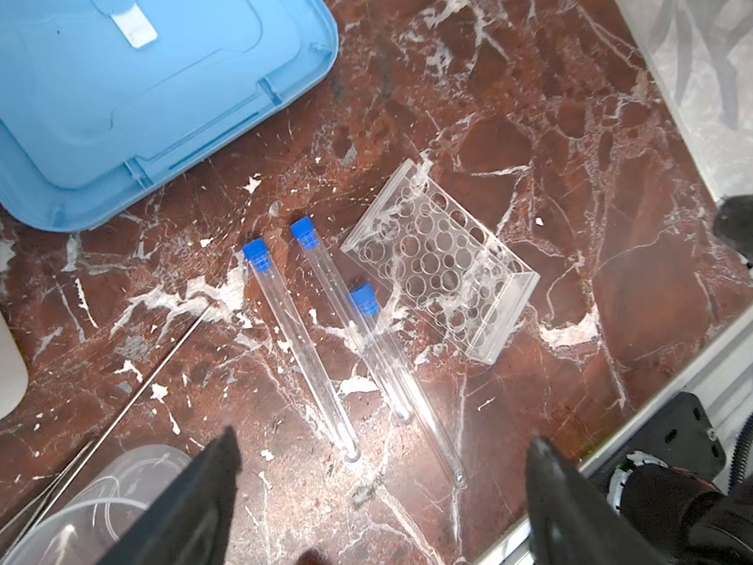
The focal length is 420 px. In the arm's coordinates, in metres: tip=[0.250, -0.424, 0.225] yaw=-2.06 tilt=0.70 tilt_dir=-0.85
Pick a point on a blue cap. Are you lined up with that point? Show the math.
Blue cap: at (305, 230)
Where the gripper would land if lowered vertically: (289, 357)
Offset right in the image ~ 0.008 m
Offset up in the image ~ 0.083 m
Image right, in the arm's axes = (cos(yaw), sin(yaw)) = (cos(-2.06), sin(-2.06)) = (-0.470, -0.883)
Image up, in the arm's axes = (-sin(yaw), cos(yaw)) = (0.883, -0.470)
Move = offset right * image right + offset up * image up = 0.008 * (-0.470, -0.883) + 0.083 * (0.883, -0.470) = (0.070, -0.046) m
New position = tip + move = (0.250, -0.424) + (0.070, -0.046) = (0.320, -0.470) m
Distance to move = sqrt(0.070**2 + (-0.046)**2) = 0.084 m
Lined up (within 0.02 m)? 0.084 >= 0.02, so no
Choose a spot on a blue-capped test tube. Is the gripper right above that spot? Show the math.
Blue-capped test tube: at (255, 250)
Where the gripper would land if lowered vertically: (289, 357)
Offset right in the image ~ -0.026 m
Offset up in the image ~ 0.070 m
Image right, in the arm's axes = (cos(yaw), sin(yaw)) = (cos(-2.06), sin(-2.06)) = (-0.470, -0.883)
Image up, in the arm's axes = (-sin(yaw), cos(yaw)) = (0.883, -0.470)
Move = offset right * image right + offset up * image up = -0.026 * (-0.470, -0.883) + 0.070 * (0.883, -0.470) = (0.074, -0.010) m
New position = tip + move = (0.250, -0.424) + (0.074, -0.010) = (0.324, -0.434) m
Distance to move = sqrt(0.074**2 + (-0.010)**2) = 0.075 m
Lined up (within 0.02 m)? 0.075 >= 0.02, so no
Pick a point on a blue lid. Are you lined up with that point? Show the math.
Blue lid: at (90, 5)
Where the gripper would land if lowered vertically: (289, 357)
Offset right in the image ~ -0.142 m
Offset up in the image ~ 0.222 m
Image right, in the arm's axes = (cos(yaw), sin(yaw)) = (cos(-2.06), sin(-2.06)) = (-0.470, -0.883)
Image up, in the arm's axes = (-sin(yaw), cos(yaw)) = (0.883, -0.470)
Move = offset right * image right + offset up * image up = -0.142 * (-0.470, -0.883) + 0.222 * (0.883, -0.470) = (0.263, 0.021) m
New position = tip + move = (0.250, -0.424) + (0.263, 0.021) = (0.513, -0.403) m
Distance to move = sqrt(0.263**2 + 0.021**2) = 0.264 m
Lined up (within 0.02 m)? 0.264 >= 0.02, so no
